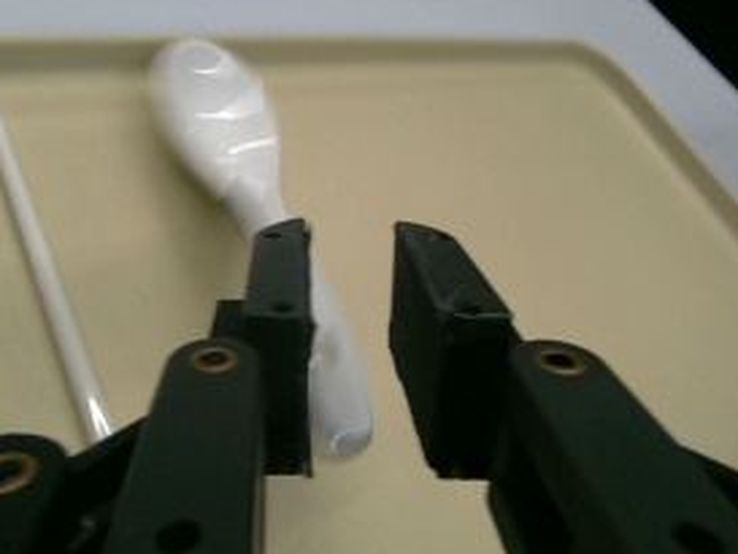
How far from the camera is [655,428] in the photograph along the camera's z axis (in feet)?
0.22

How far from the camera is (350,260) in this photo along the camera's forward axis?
0.19 metres

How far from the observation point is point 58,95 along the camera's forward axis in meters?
0.16

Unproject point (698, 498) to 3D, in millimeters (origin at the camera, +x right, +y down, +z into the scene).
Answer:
(29, 20, 57)

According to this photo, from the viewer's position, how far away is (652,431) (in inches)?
2.58

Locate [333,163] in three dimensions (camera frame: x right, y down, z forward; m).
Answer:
(-0.013, -0.041, 0.209)

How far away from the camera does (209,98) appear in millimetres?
172

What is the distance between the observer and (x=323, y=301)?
0.535 ft

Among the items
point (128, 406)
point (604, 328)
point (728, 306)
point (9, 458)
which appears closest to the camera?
point (9, 458)

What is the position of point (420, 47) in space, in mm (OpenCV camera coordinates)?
(22, -103, 264)

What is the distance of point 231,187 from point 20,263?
0.06m

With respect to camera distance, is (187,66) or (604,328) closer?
(187,66)

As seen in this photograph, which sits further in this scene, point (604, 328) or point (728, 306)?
point (728, 306)

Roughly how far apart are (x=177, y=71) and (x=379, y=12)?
0.481 feet

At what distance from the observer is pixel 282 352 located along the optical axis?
0.245ft

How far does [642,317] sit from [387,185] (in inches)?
4.85

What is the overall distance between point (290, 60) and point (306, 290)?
163mm

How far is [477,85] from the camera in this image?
0.29m

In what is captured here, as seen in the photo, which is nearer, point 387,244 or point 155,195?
point 155,195

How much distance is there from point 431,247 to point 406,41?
0.610 ft

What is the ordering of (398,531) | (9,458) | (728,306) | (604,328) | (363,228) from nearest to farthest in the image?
(9,458) < (398,531) < (363,228) < (604,328) < (728,306)

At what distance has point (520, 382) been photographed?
7.3cm

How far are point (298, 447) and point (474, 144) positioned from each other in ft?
0.68
